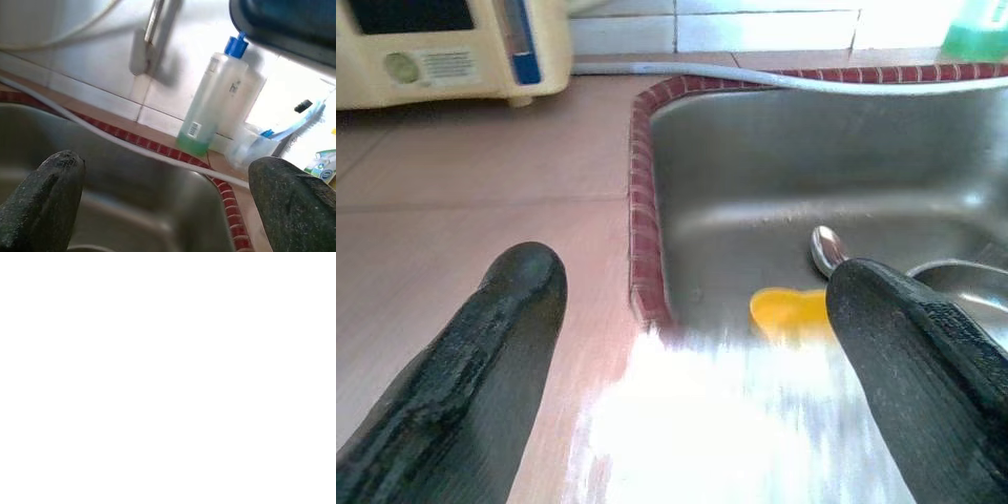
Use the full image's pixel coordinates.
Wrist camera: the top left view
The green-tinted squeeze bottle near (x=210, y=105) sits forty-three centimetres from the camera.
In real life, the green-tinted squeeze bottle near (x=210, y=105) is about twenty-one centimetres long.
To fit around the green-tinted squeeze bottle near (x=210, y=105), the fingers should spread five centimetres.
